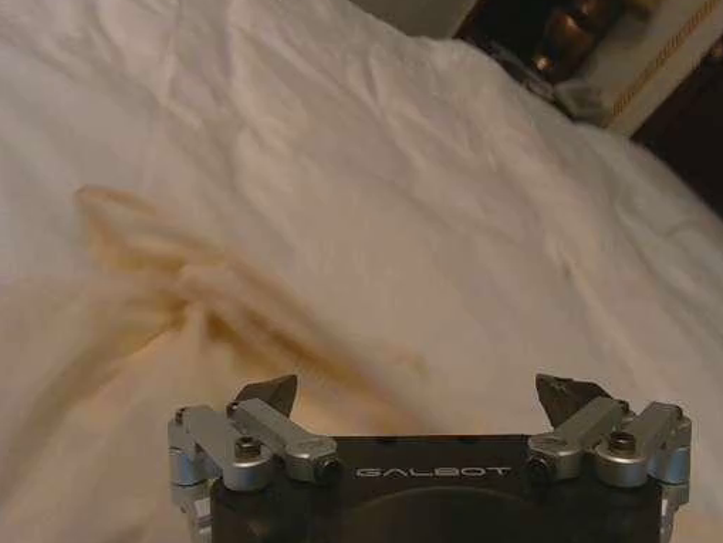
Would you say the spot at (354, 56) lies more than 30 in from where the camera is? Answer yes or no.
yes
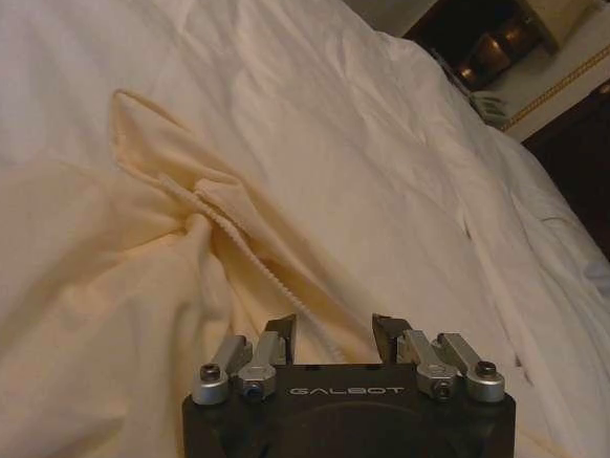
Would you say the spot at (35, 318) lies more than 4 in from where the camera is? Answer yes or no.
yes
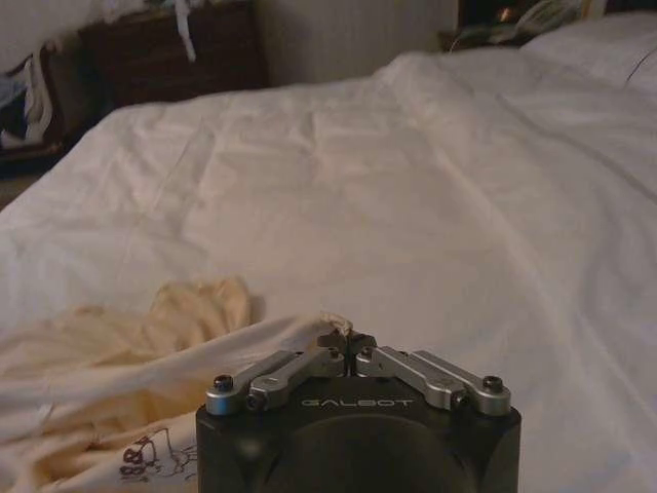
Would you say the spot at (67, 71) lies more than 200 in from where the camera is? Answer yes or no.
no
